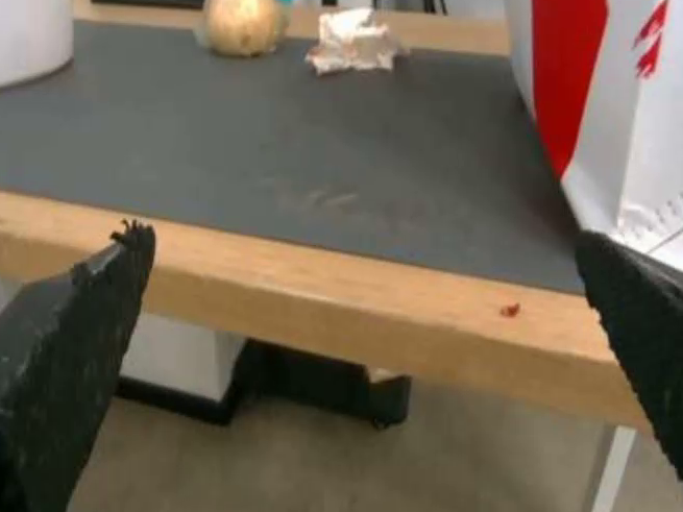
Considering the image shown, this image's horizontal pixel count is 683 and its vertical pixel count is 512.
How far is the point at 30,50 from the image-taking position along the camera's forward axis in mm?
434

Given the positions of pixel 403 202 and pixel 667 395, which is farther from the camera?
pixel 403 202

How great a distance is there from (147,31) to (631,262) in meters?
0.636

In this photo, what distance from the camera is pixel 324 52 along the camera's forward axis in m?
0.487

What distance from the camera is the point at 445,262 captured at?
24.8 centimetres

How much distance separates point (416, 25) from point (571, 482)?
970 millimetres

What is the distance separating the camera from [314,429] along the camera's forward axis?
1.321m

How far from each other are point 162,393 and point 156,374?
40 mm

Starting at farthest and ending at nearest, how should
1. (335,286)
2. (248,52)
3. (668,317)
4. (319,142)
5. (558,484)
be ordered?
(558,484) > (248,52) > (319,142) > (335,286) > (668,317)

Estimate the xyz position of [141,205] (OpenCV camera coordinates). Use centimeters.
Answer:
(-11.4, -2.1, 28.4)

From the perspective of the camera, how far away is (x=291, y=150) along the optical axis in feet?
1.136

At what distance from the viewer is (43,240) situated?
261 mm

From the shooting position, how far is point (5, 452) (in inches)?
2.88

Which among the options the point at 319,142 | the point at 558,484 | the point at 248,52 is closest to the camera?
the point at 319,142

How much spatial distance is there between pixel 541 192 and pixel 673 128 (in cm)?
10.1

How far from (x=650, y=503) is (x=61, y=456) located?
4.599ft

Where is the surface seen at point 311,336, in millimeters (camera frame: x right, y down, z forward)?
(-14, 27, 230)

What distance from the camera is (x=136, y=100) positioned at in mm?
414

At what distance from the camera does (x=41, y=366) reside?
0.269 feet

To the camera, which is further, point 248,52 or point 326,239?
point 248,52

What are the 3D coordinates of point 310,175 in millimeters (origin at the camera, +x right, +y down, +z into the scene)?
(-20, -38, 318)

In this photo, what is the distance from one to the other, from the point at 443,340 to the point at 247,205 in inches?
5.06

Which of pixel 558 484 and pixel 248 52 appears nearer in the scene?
pixel 248 52
